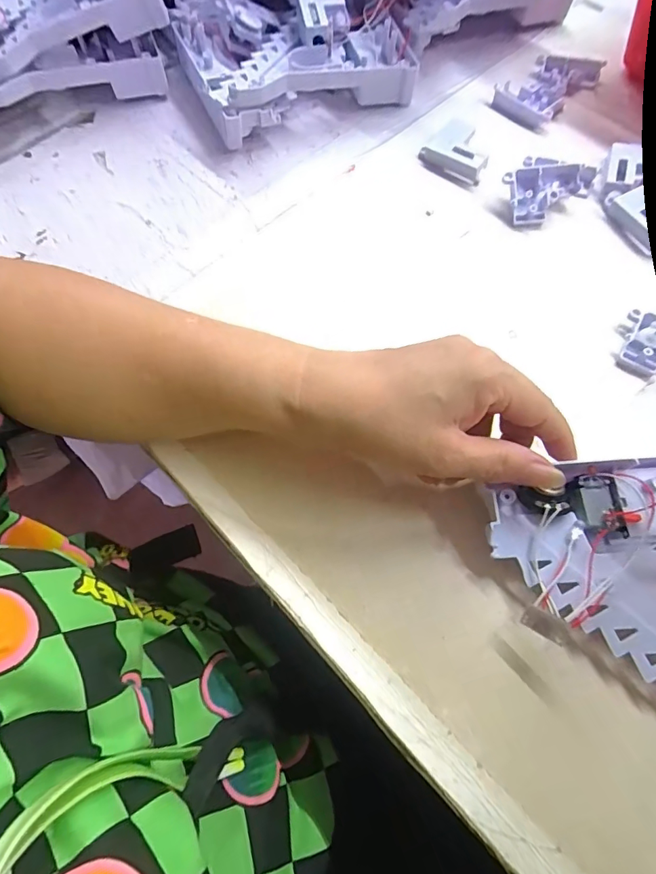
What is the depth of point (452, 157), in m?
0.331
